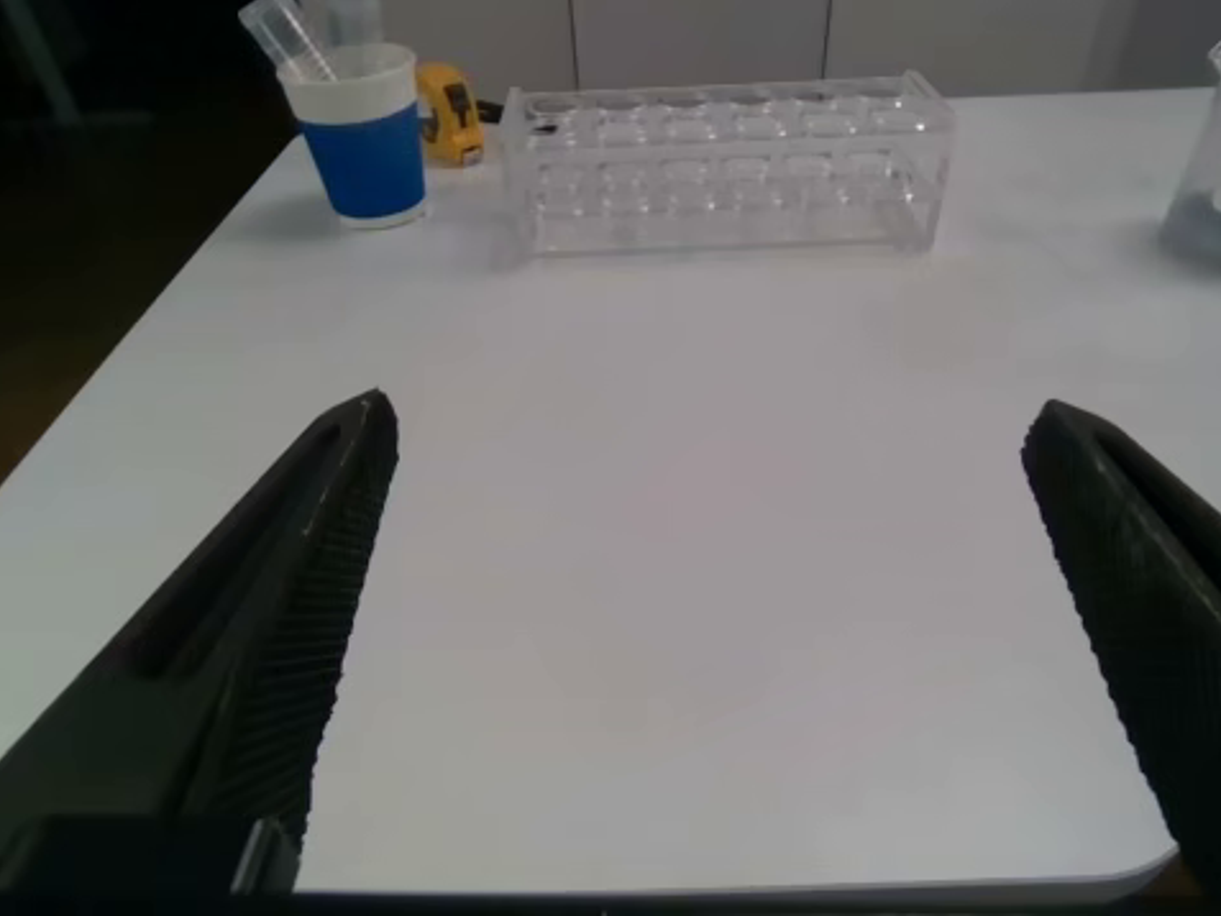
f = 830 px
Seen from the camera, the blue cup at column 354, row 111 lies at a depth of 46.2 centimetres.
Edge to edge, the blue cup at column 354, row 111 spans 6.4 centimetres.
